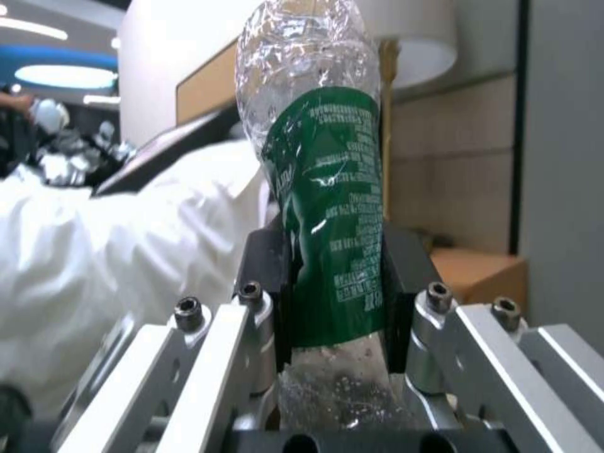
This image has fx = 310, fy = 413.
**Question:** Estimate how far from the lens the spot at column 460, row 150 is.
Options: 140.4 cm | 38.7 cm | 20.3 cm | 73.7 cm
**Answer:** 73.7 cm

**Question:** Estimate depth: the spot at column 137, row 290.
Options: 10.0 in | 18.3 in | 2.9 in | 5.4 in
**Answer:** 18.3 in

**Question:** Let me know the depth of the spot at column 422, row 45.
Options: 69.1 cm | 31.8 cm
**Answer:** 69.1 cm

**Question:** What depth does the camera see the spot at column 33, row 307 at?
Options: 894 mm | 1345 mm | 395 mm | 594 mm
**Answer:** 395 mm

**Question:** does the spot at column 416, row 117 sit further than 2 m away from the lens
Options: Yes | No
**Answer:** No

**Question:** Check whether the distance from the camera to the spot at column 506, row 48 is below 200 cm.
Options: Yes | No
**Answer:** Yes

